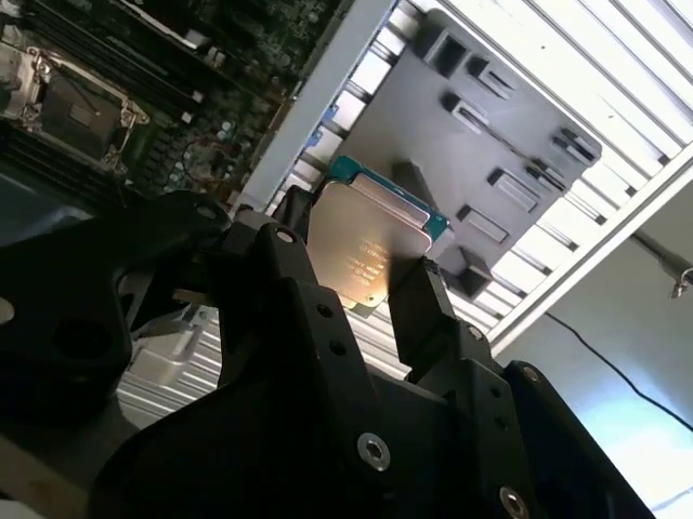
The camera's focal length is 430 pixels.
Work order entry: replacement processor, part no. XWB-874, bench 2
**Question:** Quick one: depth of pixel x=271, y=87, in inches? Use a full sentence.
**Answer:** Pixel x=271, y=87 sits 14 in from the camera.

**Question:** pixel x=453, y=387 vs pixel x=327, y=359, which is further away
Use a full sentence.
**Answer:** Of pixel x=453, y=387 and pixel x=327, y=359, the more remote from the camera is pixel x=453, y=387.

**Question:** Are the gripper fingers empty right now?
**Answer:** No, they're holding a chip with a metal lid.

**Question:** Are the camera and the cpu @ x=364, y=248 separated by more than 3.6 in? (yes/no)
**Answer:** Yes.

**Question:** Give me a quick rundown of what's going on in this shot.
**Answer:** A black gripper is holding a processor with a metal lid between its two fingers. Behind it, a grey plastic fixture with slots sits on a white slatted surface. A green circuit board with a socket is visible at the upper left.

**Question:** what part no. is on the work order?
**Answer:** XWB-874

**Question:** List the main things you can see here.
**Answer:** A black gripper, a CPU, a grey slotted fixture, a white slatted surface, a green circuit board and a dark cable.

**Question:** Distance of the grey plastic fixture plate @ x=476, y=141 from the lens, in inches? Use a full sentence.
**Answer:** Along the camera's viewing axis, the grey plastic fixture plate @ x=476, y=141 is 16 in out.

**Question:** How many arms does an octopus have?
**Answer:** Eight arms

